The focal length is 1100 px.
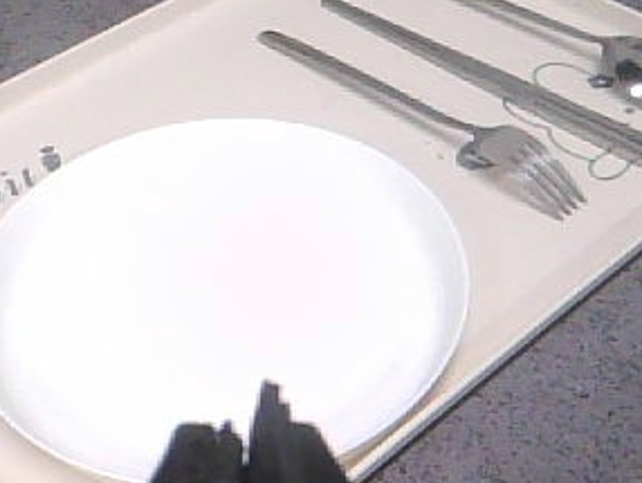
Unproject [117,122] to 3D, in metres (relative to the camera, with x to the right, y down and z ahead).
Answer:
(-0.093, -0.054, 0.499)

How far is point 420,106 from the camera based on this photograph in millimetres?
497

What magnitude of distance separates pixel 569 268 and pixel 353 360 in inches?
3.77

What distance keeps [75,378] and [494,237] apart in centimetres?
17.2

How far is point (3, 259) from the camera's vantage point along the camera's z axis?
1.347 ft

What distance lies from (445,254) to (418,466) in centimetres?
8.3

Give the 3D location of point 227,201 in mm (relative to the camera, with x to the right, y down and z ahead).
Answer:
(-38, -17, 449)

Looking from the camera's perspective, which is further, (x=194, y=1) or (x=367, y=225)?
(x=194, y=1)

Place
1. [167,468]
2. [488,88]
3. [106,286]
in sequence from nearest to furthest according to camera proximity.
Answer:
1. [167,468]
2. [106,286]
3. [488,88]

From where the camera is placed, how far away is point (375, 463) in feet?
1.17

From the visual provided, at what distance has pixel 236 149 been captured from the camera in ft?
1.51

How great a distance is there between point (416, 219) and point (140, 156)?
0.12 meters

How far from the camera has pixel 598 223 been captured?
444 mm

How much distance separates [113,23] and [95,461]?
28.1 cm

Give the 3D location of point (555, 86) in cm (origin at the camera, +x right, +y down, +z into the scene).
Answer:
(10.6, -7.0, 51.0)

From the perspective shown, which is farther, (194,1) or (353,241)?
(194,1)

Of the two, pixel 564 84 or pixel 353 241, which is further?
pixel 564 84

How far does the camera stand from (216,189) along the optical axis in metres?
0.45

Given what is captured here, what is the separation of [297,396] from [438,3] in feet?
0.86

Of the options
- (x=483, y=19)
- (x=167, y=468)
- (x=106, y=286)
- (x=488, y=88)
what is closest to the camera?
(x=167, y=468)

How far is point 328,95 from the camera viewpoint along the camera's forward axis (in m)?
0.51

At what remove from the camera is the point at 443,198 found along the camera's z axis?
0.46 m

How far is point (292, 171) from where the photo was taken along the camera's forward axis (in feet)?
1.49
